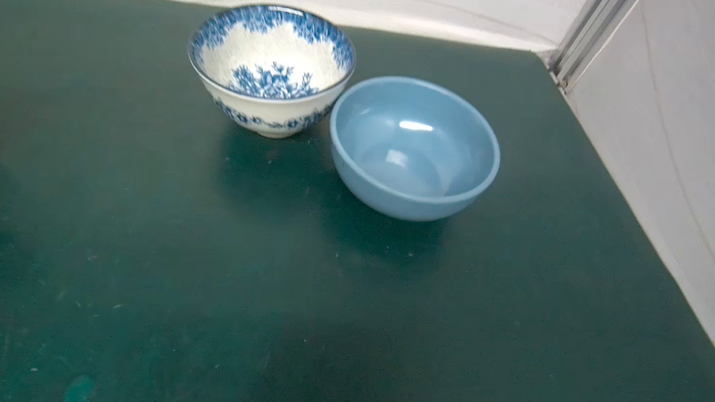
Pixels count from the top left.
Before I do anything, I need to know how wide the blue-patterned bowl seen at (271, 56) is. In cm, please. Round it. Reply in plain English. The blue-patterned bowl seen at (271, 56) measures 11 cm across.
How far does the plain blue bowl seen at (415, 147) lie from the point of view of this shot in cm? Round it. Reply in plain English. The distance between the lens and the plain blue bowl seen at (415, 147) is 28 cm.
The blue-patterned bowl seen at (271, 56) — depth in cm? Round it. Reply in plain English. The camera depth at the blue-patterned bowl seen at (271, 56) is 28 cm.
